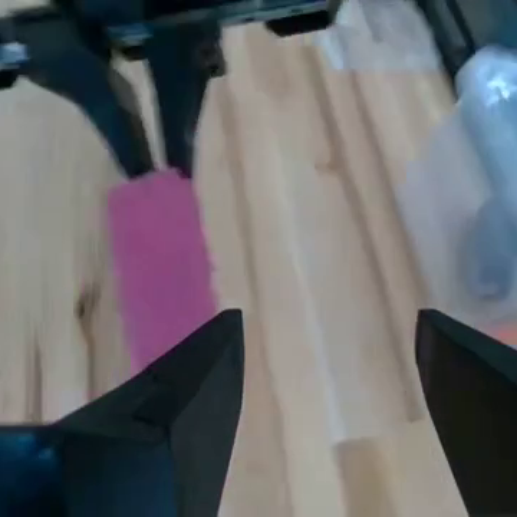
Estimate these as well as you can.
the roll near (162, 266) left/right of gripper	left
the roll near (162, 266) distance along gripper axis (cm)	8
